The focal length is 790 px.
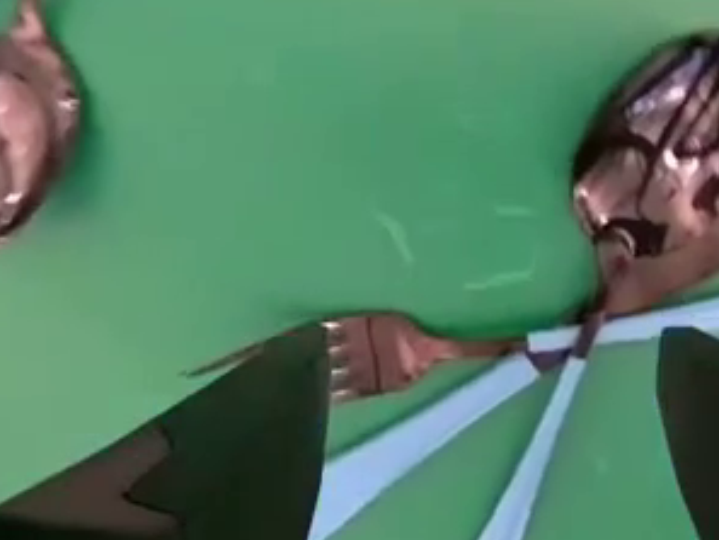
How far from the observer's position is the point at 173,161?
0.23 metres

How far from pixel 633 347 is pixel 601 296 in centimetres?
1.8

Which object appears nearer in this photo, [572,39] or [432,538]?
[572,39]

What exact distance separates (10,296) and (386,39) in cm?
14.2

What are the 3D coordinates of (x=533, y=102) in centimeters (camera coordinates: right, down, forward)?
(4.6, -4.4, 20.0)

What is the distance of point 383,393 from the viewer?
23.1 centimetres

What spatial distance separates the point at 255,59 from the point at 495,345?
10.3 cm

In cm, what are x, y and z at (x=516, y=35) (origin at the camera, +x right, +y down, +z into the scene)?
(4.1, -6.1, 19.6)

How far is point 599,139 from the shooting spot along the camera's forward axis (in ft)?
0.63

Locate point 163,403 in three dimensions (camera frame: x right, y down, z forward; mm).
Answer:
(-60, 41, 251)

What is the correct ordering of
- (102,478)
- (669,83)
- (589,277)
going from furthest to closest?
(589,277), (669,83), (102,478)

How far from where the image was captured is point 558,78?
7.75 inches

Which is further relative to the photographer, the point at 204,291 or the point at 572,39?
the point at 204,291

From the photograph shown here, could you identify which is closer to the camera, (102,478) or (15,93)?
(102,478)

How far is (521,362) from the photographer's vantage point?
21.6cm

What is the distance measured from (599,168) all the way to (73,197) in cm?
15.1

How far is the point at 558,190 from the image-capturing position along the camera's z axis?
20.5 cm

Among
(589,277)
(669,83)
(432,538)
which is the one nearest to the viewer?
(669,83)

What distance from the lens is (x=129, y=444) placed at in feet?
0.23

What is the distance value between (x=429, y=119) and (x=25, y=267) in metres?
0.13

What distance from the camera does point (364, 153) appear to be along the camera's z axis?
0.703ft

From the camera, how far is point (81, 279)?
0.24 m

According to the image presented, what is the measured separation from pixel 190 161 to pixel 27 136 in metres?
0.04
